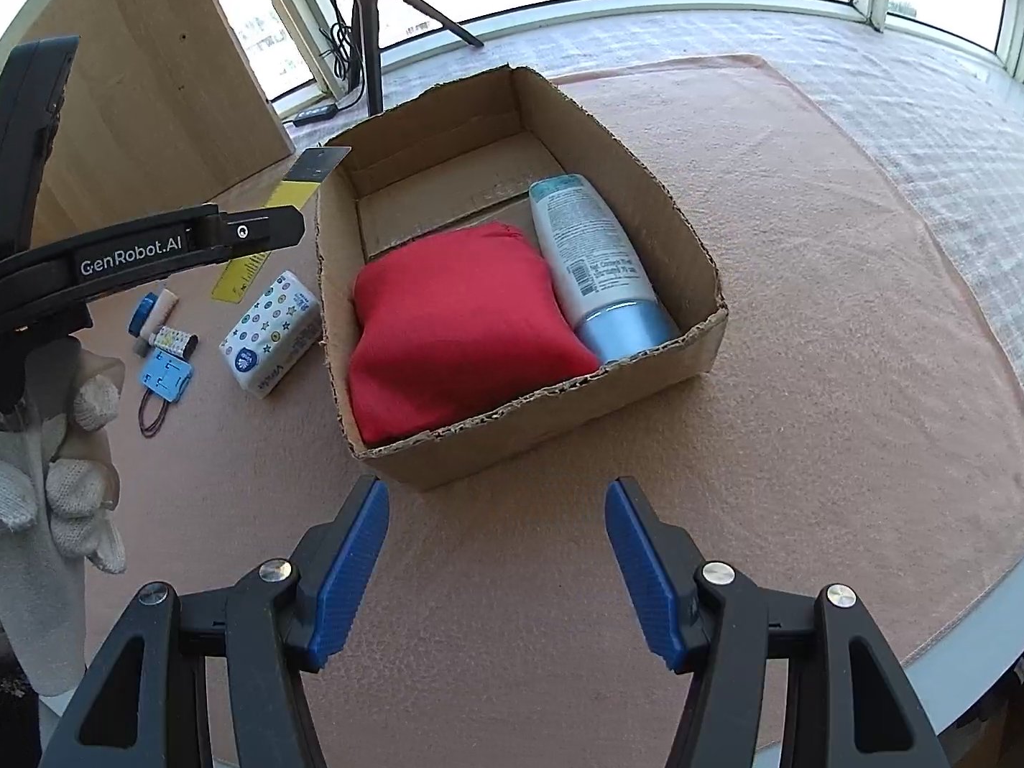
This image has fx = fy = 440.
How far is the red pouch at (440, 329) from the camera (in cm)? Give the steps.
Physical size ≈ 9.8 cm
Edges: (349, 363), (552, 288)
Apparent size = √((552 - 349)² + (363 - 288)²) = 216 px
Depth = focal length · physical size / apparent size = 440 · 9.8 / 216 = 20.0 cm
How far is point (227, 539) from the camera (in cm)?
23.4
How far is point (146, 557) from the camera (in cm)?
24.3
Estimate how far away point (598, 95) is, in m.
0.343
